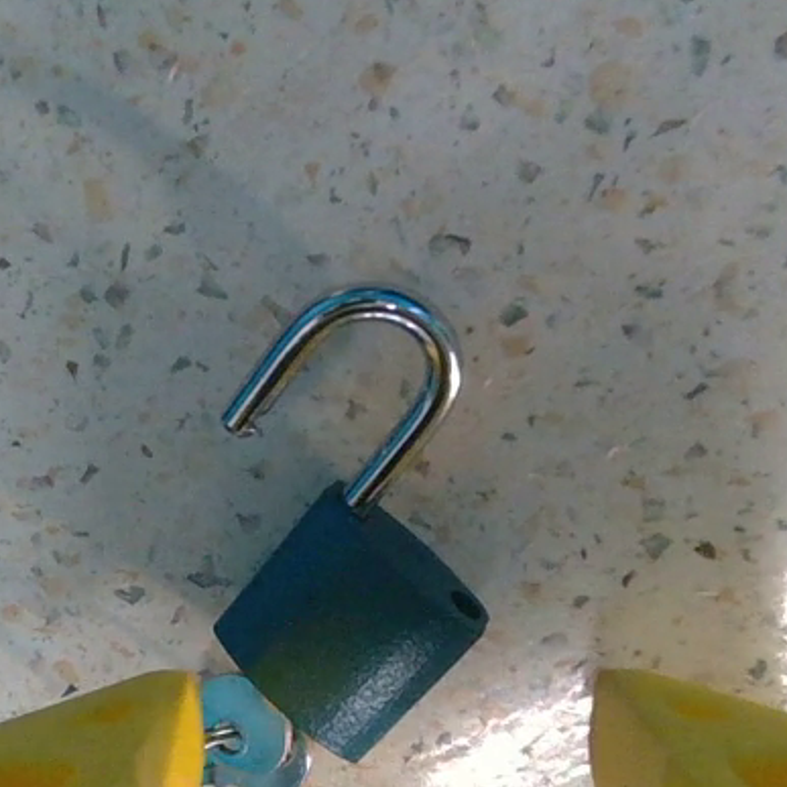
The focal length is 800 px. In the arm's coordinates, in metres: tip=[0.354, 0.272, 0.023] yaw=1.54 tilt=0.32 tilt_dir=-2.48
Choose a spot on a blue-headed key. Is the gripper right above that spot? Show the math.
Blue-headed key: pixel (251, 745)
Where the gripper would land: (397, 712)
Gap right in the image ≈ -0.023 m
Gap up in the image ≈ -0.013 m
Image right, in the arm's axes = (cos(yaw), sin(yaw)) = (cos(1.54), sin(1.54)) = (0.031, 1.000)
Image up, in the arm's axes = (-sin(yaw), cos(yaw)) = (-1.000, 0.031)
Move = gap right · image right + gap up · image up = -0.023 · (0.031, 1.000) + (-0.013) · (-1.000, 0.031) = (0.012, -0.023) m
Target = tip + move = (0.354, 0.272) + (0.012, -0.023) = (0.366, 0.249) m
Distance to move = √(0.012² + (-0.023)²) = 0.026 m
Lined up (within 0.02 m)? 0.026 ≥ 0.02, so no
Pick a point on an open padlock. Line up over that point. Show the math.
Open padlock: pixel (348, 623)
Where the gripper would land: (397, 712)
Gap right in the image ≈ -0.005 m
Gap up in the image ≈ 0.013 m
Image right, in the arm's axes = (cos(yaw), sin(yaw)) = (cos(1.54), sin(1.54)) = (0.031, 1.000)
Image up, in the arm's axes = (-sin(yaw), cos(yaw)) = (-1.000, 0.031)
Move = gap right · image right + gap up · image up = -0.005 · (0.031, 1.000) + 0.013 · (-1.000, 0.031) = (-0.013, -0.005) m
Target = tip + move = (0.354, 0.272) + (-0.013, -0.005) = (0.341, 0.267) m
Distance to move = √((-0.013)² + (-0.005)²) = 0.014 m
Lined up to begin with (within 0.02 m)? 0.014 < 0.02, so yes
